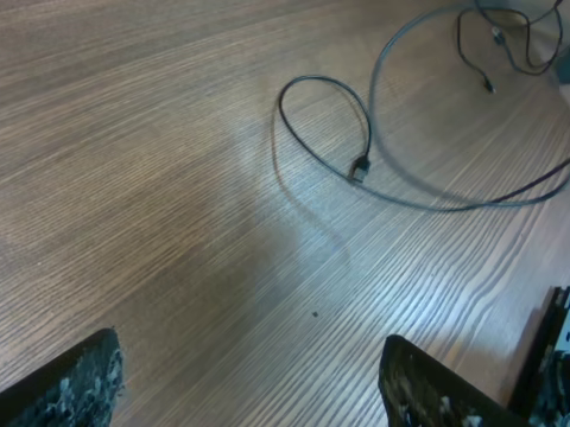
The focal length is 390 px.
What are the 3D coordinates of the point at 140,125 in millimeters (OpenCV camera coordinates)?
(-114, -70, 296)

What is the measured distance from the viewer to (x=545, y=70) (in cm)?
78.7

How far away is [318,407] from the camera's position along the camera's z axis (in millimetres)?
318

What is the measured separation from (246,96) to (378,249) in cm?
20.2

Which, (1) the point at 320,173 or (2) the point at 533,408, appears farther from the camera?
(2) the point at 533,408

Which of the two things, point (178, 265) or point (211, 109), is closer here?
point (178, 265)

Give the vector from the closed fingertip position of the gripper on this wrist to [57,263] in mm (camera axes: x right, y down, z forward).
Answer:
(-140, -1, 145)

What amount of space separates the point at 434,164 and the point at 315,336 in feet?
0.931

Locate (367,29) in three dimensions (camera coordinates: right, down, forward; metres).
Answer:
(0.104, -0.235, 0.496)

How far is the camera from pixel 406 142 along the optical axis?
477 mm

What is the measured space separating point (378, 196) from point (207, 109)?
0.670 ft

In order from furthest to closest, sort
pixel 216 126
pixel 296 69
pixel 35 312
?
pixel 296 69
pixel 216 126
pixel 35 312

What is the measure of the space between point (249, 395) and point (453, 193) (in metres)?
0.360

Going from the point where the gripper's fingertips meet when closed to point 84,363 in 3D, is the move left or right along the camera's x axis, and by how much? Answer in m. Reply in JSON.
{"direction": "left", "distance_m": 0.031}

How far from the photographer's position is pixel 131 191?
27.9 cm

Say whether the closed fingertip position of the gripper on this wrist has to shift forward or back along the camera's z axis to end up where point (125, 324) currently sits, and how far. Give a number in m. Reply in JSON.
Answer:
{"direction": "forward", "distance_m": 0.158}

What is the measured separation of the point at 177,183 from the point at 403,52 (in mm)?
383

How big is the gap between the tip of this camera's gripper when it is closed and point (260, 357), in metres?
0.222

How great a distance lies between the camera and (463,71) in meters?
0.604

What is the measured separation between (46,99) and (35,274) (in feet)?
0.411

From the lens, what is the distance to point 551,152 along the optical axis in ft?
2.290

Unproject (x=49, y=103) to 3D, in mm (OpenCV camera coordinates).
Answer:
(-169, -79, 262)

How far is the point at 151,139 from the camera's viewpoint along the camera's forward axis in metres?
0.297

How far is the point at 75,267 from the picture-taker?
0.245m

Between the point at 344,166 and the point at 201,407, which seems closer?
the point at 201,407

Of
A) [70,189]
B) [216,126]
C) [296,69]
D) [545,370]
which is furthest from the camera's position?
[545,370]

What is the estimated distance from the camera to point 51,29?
10.86 inches
